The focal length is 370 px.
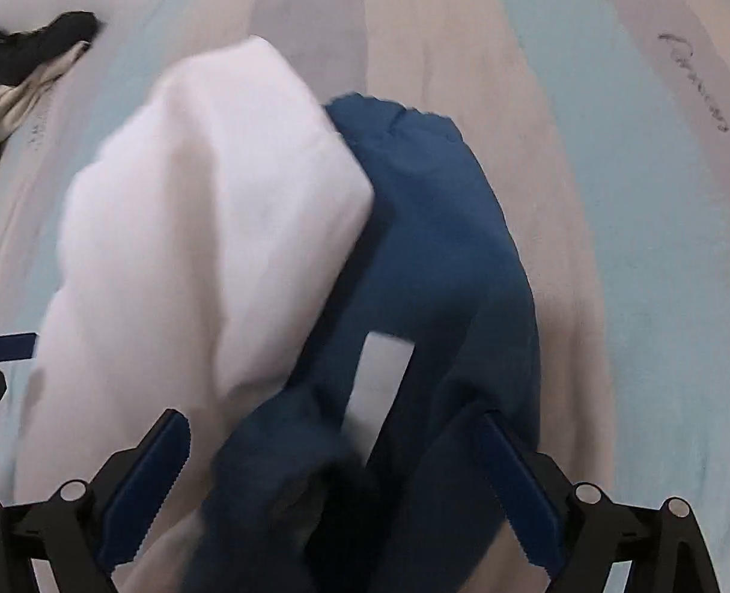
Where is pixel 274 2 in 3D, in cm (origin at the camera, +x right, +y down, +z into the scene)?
(-10.6, -38.2, 35.7)

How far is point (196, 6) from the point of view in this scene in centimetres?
40.7

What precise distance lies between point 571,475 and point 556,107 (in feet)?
0.854

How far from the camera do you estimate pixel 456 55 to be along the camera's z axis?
0.274m

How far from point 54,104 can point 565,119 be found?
82.3 cm

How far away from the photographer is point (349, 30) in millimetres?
311

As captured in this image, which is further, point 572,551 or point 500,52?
point 500,52

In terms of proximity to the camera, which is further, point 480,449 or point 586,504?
point 480,449

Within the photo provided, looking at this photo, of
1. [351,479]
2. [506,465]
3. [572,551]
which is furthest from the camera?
[351,479]

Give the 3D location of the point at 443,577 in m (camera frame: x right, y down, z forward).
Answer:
(0.031, 0.100, 0.104)

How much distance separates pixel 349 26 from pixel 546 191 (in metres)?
0.266

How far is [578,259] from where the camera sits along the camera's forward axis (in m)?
0.201

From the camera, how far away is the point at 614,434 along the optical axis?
6.46 inches

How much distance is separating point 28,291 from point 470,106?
533 millimetres

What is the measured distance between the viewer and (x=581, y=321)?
0.618ft

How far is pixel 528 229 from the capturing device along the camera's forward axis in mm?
214

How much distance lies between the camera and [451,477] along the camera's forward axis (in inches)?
4.35
